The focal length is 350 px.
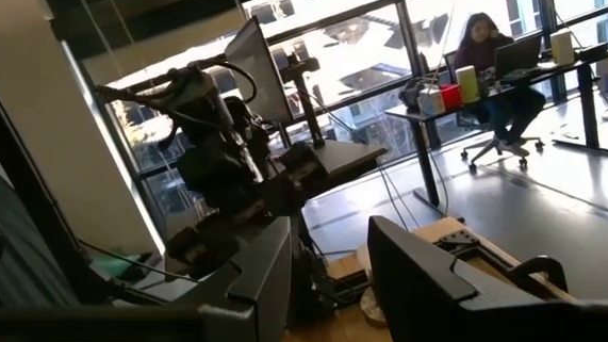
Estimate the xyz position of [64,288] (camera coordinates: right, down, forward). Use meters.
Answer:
(-1.920, 0.939, 2.735)

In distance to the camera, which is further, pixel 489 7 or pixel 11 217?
pixel 489 7

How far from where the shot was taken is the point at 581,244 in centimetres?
181.3

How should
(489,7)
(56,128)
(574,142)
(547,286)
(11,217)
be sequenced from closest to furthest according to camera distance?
(547,286) < (11,217) < (574,142) < (56,128) < (489,7)

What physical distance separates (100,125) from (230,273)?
3809mm

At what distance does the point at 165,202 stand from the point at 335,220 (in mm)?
1884

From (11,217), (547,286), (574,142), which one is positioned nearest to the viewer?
(547,286)

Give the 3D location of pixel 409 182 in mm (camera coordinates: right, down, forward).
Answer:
(994, 110, 3251)

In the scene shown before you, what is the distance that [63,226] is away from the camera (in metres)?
0.587

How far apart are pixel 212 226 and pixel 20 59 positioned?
12.178ft

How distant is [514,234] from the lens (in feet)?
6.830

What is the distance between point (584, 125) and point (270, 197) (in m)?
3.318

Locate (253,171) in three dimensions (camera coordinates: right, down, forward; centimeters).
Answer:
(-5.2, 0.0, 35.9)

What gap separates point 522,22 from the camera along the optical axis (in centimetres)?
359.9

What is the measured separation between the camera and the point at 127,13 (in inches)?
121.85

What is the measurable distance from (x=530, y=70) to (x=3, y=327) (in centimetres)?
285.6

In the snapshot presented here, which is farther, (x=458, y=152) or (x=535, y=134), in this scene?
(x=458, y=152)

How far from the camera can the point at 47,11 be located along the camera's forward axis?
302.2 centimetres

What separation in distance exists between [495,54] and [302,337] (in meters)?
2.484

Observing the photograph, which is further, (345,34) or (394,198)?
(345,34)

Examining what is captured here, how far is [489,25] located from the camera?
9.264 feet

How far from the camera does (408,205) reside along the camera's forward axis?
2.858 metres

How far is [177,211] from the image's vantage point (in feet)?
12.177
